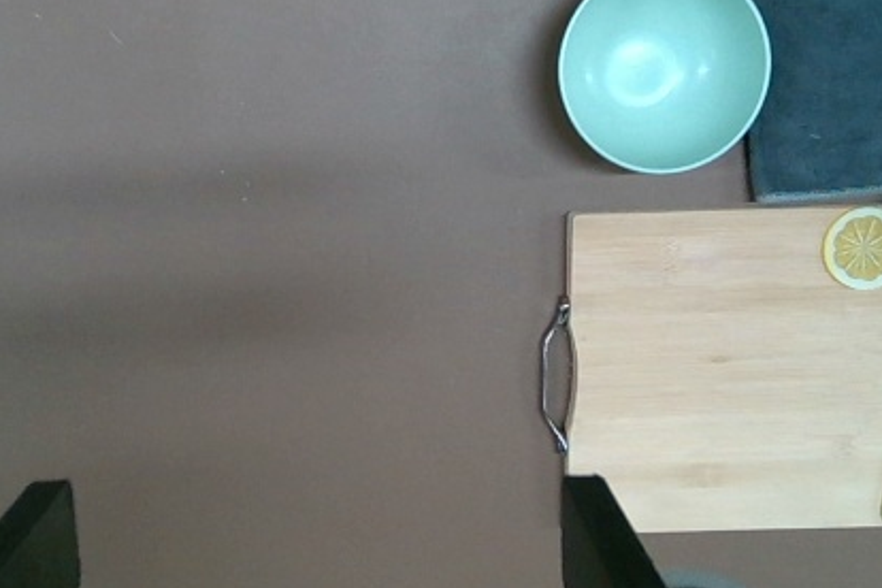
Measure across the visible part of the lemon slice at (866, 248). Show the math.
Actual size ≈ 5.7 cm
Opposite edges: (866, 207), (866, 288)
Apparent size = 288 - 207 = 81 px
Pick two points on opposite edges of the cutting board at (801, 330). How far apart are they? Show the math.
Actual size ≈ 23.6 cm
Opposite edges: (801, 207), (801, 527)
Apparent size = 527 - 207 = 320 px
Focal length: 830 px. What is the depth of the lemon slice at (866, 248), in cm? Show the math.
Distance = focal length * actual size / apparent size = 830 * 5.7 / 81 = 58.4 cm
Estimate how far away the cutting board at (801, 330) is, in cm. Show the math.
Distance = focal length * actual size / apparent size = 830 * 23.6 / 320 = 61.2 cm
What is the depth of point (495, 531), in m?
0.607
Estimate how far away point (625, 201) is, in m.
0.577
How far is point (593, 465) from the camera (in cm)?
59.1
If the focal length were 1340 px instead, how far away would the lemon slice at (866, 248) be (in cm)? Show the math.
Distance = focal length * actual size / apparent size = 1340 * 5.7 / 81 = 94.3 cm
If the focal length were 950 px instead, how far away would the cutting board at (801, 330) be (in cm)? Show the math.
Distance = focal length * actual size / apparent size = 950 * 23.6 / 320 = 70.1 cm
